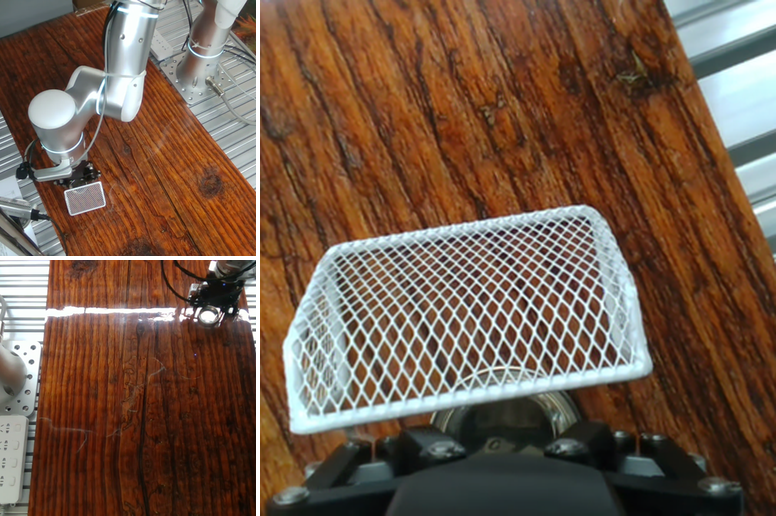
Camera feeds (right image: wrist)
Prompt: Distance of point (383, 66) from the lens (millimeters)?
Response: 276

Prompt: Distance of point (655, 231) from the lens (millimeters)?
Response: 276

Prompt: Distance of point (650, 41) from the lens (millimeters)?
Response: 277

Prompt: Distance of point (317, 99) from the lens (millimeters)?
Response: 276

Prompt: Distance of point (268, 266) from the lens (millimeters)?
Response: 274

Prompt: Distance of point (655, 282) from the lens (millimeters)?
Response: 276

